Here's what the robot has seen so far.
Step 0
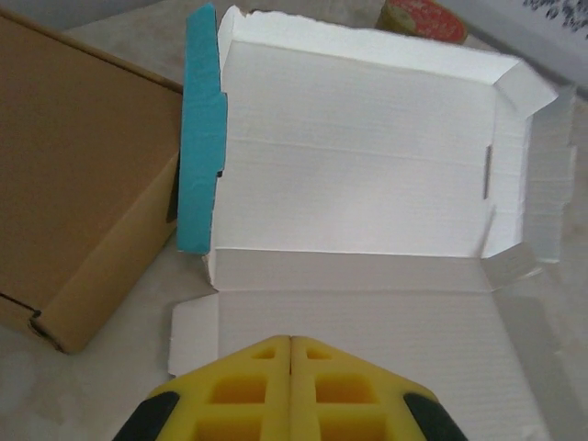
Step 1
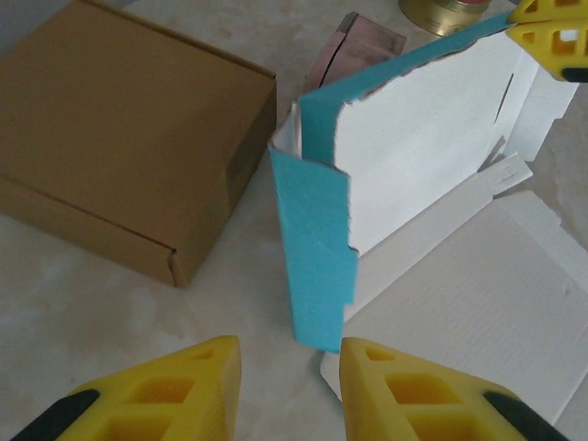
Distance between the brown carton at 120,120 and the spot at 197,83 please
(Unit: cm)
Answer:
5.6 cm
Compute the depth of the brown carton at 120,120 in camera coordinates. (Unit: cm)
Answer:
20.8 cm
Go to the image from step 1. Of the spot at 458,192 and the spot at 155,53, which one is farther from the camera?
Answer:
The spot at 458,192
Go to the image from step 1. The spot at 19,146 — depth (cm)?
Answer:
18.8 cm
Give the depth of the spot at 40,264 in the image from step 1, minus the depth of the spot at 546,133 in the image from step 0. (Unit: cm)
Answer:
-4.5 cm
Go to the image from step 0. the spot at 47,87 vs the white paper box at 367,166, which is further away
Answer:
The white paper box at 367,166
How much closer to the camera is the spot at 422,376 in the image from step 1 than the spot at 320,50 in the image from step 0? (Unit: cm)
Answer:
15.6 cm
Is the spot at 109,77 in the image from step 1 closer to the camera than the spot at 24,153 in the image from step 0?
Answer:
No
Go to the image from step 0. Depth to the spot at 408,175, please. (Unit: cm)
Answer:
24.9 cm
